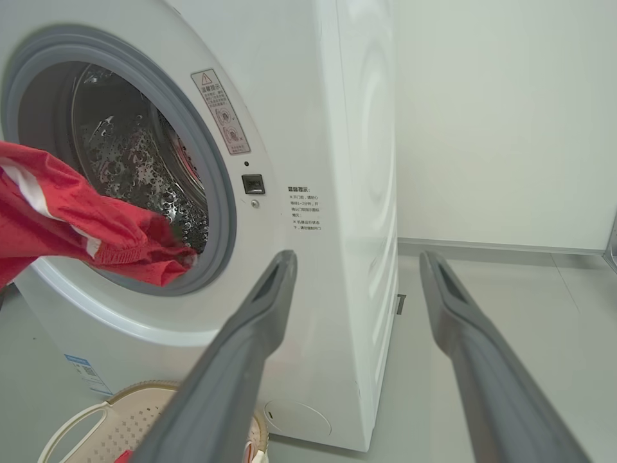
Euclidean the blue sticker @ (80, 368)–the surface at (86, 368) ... 22 mm
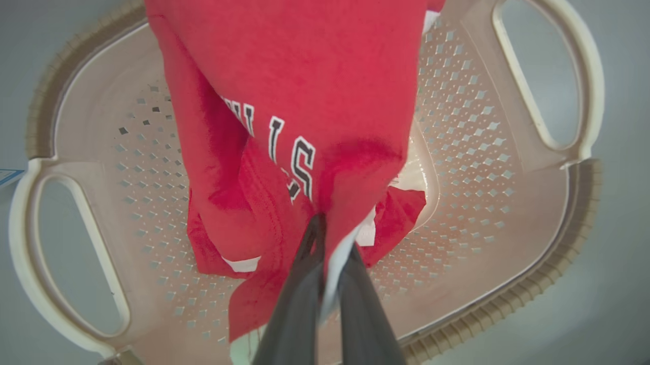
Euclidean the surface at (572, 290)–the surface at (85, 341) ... 480 mm
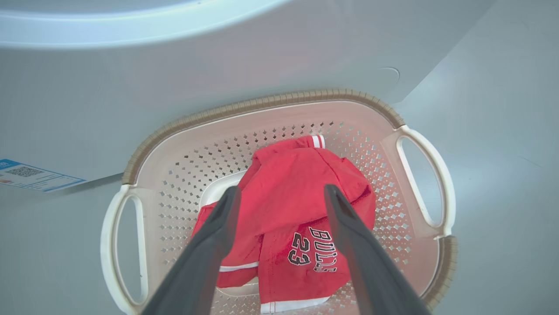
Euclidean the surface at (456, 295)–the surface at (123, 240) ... 491 mm
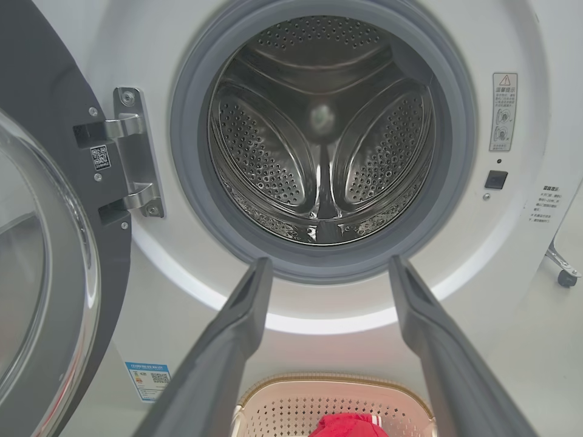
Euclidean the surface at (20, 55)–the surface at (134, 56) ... 90 mm
